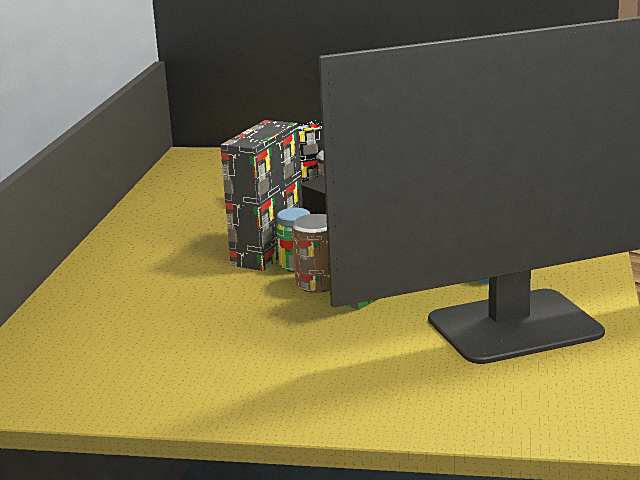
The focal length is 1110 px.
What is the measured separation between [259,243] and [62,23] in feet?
8.324

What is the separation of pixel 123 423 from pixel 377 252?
1.331 feet

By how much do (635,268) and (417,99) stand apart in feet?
6.129

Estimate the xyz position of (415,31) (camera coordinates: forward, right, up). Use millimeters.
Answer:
(2375, 204, 446)

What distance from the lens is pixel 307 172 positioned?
6.965 feet

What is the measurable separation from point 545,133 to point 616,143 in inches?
4.64

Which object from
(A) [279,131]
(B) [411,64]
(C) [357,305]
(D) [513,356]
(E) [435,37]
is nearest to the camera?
(B) [411,64]

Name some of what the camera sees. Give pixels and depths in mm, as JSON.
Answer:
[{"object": "monitor", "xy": [483, 175], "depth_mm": 1523}]

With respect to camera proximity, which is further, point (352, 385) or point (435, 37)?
point (435, 37)

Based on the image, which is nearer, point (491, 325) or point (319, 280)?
point (491, 325)

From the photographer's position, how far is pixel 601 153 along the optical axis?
1.572 meters

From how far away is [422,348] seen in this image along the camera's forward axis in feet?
5.210

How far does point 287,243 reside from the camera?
72.15 inches

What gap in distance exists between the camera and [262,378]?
1.530 meters

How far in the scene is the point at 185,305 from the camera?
1758 millimetres

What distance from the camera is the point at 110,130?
7.085 feet

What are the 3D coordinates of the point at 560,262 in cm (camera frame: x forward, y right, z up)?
(161.6, 35.0, -3.3)

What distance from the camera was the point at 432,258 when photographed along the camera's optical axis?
5.063ft
